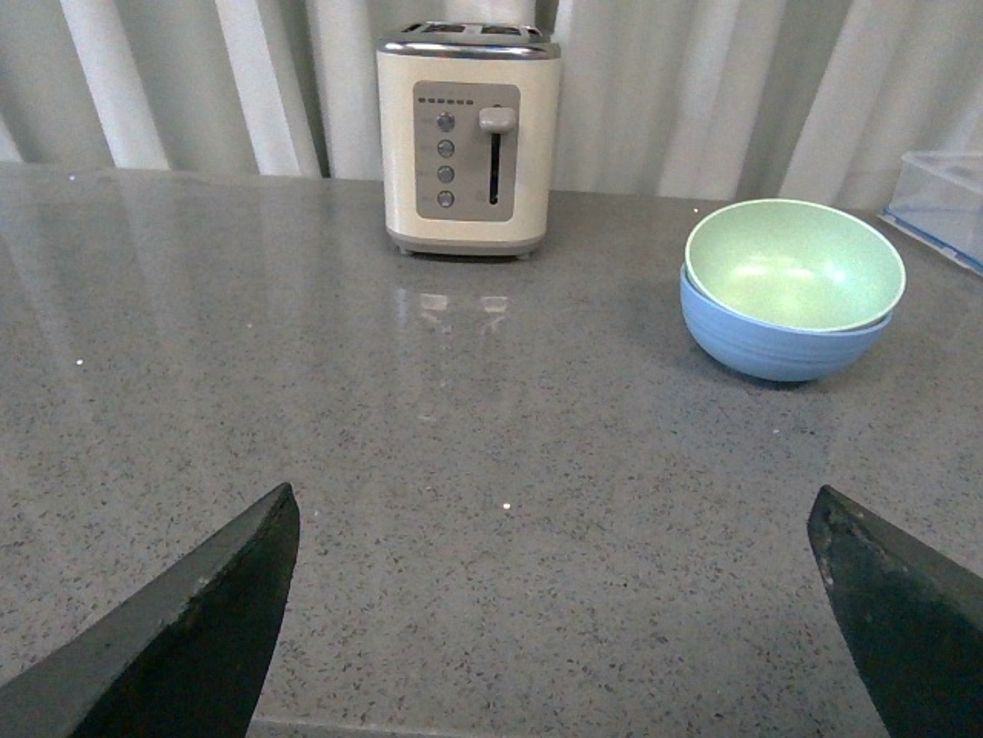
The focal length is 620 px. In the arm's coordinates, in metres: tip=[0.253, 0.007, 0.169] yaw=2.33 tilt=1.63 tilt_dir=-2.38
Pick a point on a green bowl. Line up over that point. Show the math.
Green bowl: at (784, 262)
Spot straight below the gripper: below the image
Error right in the image ≈ 0.213 m
Error up in the image ≈ 0.367 m
Image right, in the arm's axes = (cos(yaw), sin(yaw)) = (cos(2.33), sin(2.33)) = (-0.688, 0.725)
Image up, in the arm's axes = (-sin(yaw), cos(yaw)) = (-0.725, -0.688)
Move = error right * image right + error up * image up = 0.213 * (-0.688, 0.725) + 0.367 * (-0.725, -0.688) = (-0.413, -0.098) m
Goal = tip + move = (0.253, 0.007) + (-0.413, -0.098) = (-0.160, -0.091) m
Distance to move = sqrt((-0.413)^2 + (-0.098)^2) = 0.424 m
Already lined up (within 0.02 m)? 0.424 >= 0.02, so no
